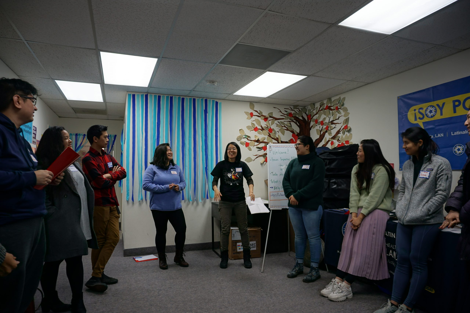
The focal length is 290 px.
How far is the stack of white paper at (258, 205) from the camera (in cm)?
397.3
